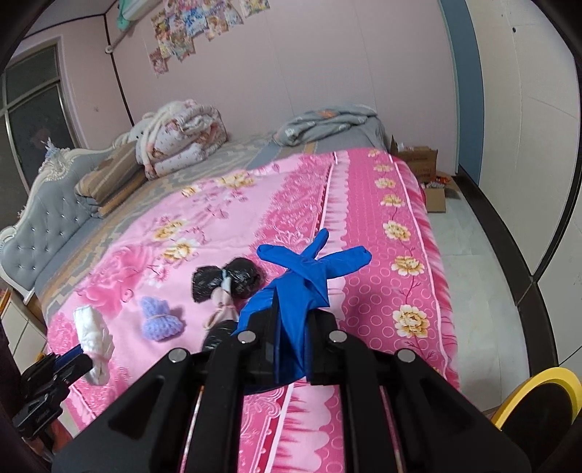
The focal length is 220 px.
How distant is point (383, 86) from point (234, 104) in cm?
113.8

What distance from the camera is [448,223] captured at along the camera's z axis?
1121mm

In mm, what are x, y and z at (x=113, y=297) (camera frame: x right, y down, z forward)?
(-424, 143, 388)

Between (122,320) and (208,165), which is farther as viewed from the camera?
(208,165)

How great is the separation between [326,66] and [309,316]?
5.300 ft

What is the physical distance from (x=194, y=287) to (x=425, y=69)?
169.7 centimetres

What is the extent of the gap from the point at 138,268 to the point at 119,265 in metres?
0.094

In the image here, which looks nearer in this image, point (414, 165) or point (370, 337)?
point (370, 337)

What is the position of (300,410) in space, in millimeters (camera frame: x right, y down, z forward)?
(8, 174, 173)

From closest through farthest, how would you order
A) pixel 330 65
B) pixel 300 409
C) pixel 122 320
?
pixel 300 409 < pixel 122 320 < pixel 330 65

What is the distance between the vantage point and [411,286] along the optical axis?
0.270m

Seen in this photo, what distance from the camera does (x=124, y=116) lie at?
5.519 ft

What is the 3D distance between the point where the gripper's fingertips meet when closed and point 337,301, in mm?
168

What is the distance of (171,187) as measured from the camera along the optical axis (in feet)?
3.716

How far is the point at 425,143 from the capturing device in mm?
1308

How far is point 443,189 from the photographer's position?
1.155 meters

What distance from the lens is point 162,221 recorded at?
0.624 metres

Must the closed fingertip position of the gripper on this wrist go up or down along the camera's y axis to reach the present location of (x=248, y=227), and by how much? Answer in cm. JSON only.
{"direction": "up", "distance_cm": 5.6}

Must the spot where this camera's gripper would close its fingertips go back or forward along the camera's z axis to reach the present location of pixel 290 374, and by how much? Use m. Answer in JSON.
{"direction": "back", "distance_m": 0.045}

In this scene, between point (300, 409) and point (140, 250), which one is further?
point (140, 250)

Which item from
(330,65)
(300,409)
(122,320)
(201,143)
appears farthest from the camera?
(201,143)

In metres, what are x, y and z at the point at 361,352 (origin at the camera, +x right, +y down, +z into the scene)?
(0.024, 0.041, 0.068)

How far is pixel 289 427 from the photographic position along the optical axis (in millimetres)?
159

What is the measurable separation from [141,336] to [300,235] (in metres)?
0.340

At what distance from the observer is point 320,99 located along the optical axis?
1.352 meters

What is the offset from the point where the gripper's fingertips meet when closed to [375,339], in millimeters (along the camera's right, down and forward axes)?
(95, 82, 96)

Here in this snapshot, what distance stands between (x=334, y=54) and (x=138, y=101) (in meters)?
1.990
